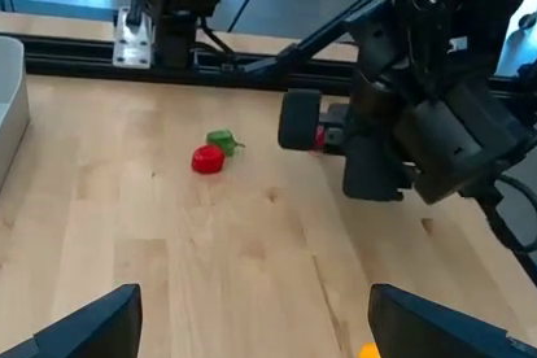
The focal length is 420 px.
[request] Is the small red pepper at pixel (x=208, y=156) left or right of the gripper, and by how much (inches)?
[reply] 0.9 inches left or so.
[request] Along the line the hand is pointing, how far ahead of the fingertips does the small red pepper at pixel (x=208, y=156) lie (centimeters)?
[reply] Around 37.0 centimeters forward.
